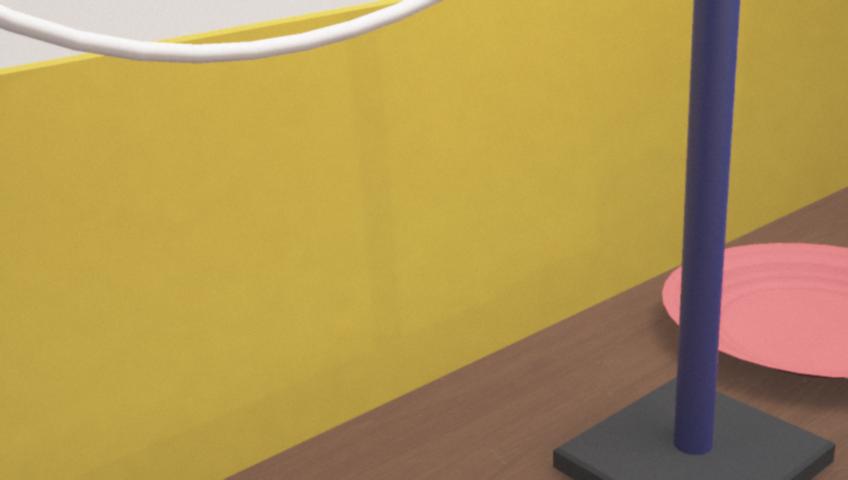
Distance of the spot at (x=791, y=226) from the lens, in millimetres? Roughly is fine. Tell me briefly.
About 814 mm.
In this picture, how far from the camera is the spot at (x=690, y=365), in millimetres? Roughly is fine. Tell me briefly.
I'd say 484 mm.
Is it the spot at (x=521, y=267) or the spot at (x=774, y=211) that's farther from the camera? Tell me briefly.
The spot at (x=774, y=211) is the more distant one.
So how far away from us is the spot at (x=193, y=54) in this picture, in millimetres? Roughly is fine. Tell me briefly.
Roughly 269 mm from the viewpoint.
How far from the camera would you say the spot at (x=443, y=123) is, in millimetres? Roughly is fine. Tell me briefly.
Its depth is about 797 mm.
